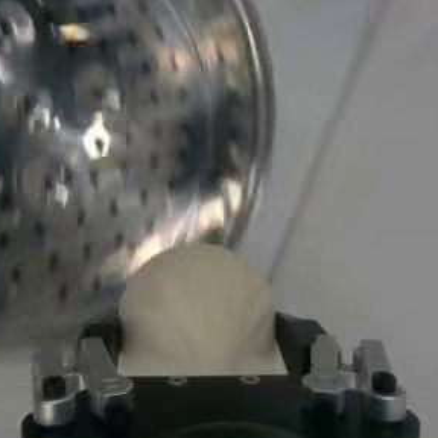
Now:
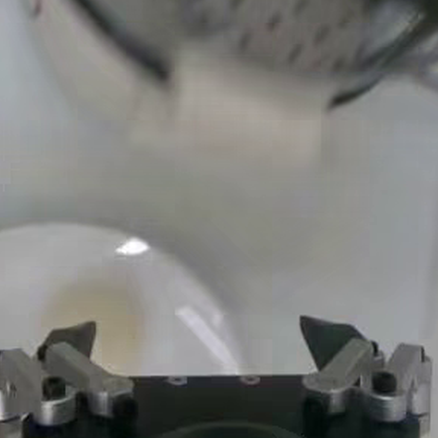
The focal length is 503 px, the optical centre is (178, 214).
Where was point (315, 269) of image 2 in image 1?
out of view
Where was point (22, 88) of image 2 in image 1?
out of view
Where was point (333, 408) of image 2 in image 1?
on the gripper
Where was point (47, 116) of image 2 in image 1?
out of view
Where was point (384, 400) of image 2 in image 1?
on the gripper
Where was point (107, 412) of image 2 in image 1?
on the gripper
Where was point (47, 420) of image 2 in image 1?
on the gripper
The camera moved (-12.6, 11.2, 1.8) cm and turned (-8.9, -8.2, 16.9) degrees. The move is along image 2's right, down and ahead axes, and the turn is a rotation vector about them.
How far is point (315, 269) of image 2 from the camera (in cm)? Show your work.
Same point in image 1: out of view, so can't triangulate
Estimated depth ≈ 47.1 cm
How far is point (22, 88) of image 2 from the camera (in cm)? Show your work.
Same point in image 1: out of view, so can't triangulate
Estimated depth ≈ 39.8 cm
